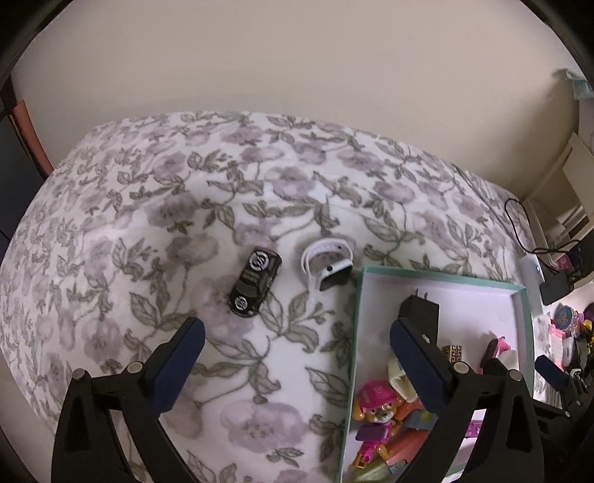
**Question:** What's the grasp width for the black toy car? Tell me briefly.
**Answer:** Somewhere near 31 millimetres.

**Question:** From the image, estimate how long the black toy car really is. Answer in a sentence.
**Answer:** I'd say 70 millimetres.

